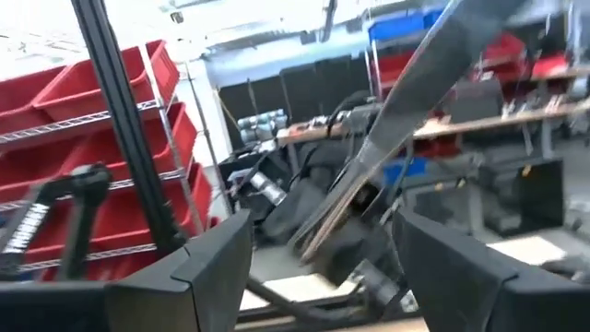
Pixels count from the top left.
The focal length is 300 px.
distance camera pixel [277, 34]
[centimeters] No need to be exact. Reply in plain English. Along the camera's viewing axis, pixel [277, 34] is 427 cm out.
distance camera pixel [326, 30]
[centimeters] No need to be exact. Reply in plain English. Along the camera's viewing axis, pixel [326, 30] is 417 cm out.
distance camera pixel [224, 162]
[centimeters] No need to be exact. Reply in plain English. Along the camera's viewing axis, pixel [224, 162] is 267 cm out.
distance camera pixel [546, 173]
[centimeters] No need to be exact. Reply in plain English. Along the camera's viewing axis, pixel [546, 173] is 206 cm out.
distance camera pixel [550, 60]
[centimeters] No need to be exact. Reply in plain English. Along the camera's viewing axis, pixel [550, 60] is 337 cm out.
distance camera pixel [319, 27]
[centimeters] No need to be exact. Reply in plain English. Along the camera's viewing axis, pixel [319, 27] is 414 cm out.
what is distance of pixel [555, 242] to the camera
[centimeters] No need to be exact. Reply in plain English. From the viewpoint of this photo, pixel [555, 242] is 199 cm away.
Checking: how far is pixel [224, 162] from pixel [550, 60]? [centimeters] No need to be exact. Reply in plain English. The direct distance between pixel [224, 162] and pixel [550, 60] works out to 382 cm.
